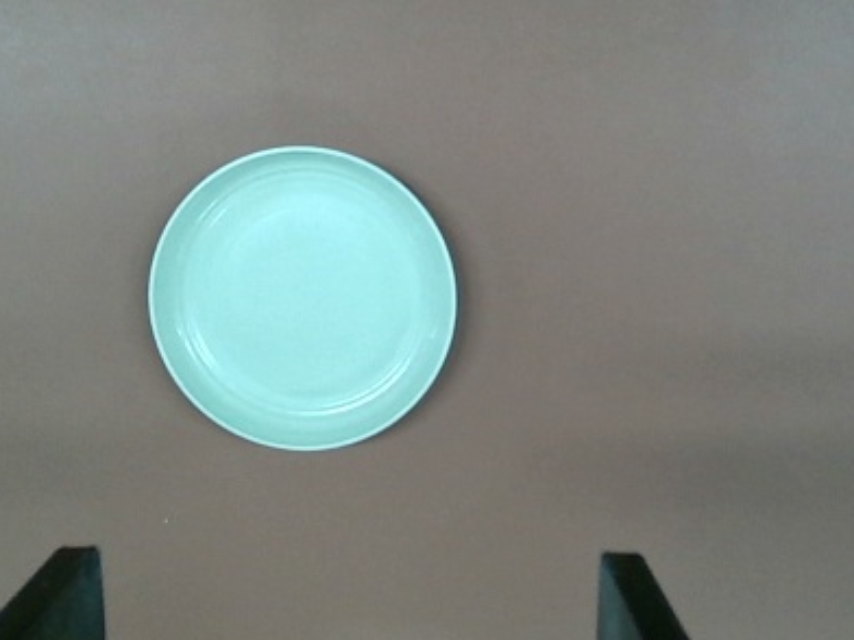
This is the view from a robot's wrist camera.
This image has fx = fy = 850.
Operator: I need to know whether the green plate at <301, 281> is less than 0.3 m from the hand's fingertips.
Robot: nope
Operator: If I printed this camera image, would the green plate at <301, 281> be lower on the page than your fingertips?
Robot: nope
